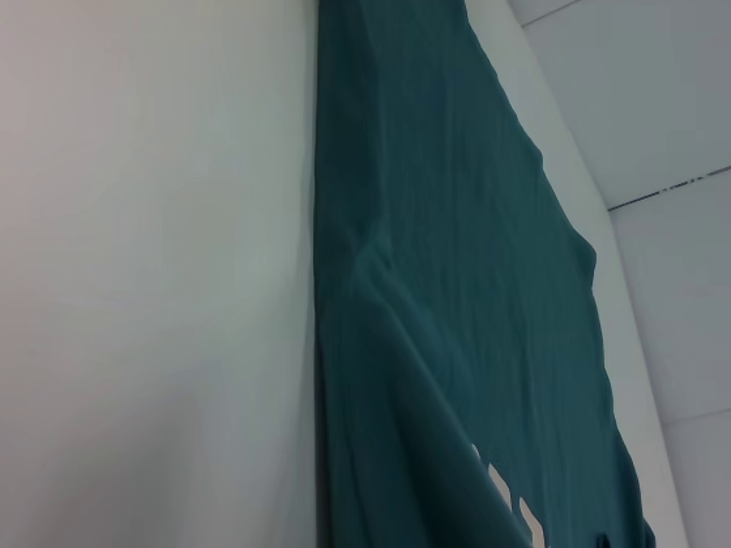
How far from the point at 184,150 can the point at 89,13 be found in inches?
1.85

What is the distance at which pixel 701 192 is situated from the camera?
49.11 inches

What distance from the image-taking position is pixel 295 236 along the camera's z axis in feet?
0.979

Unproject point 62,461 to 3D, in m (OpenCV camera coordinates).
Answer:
(-0.065, 0.040, 0.170)

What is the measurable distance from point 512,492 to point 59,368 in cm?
30.6

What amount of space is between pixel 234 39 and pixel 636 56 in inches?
36.20

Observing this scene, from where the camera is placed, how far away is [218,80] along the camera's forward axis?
0.284m

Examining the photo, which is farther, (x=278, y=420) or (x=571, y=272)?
(x=571, y=272)

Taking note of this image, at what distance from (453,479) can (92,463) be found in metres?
0.123

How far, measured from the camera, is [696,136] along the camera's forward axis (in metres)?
1.198

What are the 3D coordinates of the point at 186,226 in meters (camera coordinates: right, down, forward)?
(-0.054, -0.014, 0.238)

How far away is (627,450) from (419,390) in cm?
49.8

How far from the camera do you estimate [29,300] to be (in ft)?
0.575

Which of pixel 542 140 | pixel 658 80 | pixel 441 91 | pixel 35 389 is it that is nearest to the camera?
pixel 35 389

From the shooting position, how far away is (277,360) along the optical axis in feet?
0.850

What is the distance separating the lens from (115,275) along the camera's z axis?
20.3 cm

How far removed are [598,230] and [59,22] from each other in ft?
3.314

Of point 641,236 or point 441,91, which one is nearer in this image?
point 441,91

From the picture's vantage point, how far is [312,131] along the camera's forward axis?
1.127 ft

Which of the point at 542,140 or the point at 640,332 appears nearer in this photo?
the point at 542,140

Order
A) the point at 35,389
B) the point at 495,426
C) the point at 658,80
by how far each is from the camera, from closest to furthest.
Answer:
the point at 35,389 → the point at 495,426 → the point at 658,80

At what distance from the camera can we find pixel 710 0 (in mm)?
1034

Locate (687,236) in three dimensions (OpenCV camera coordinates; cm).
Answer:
(48.5, -5.6, 122.0)
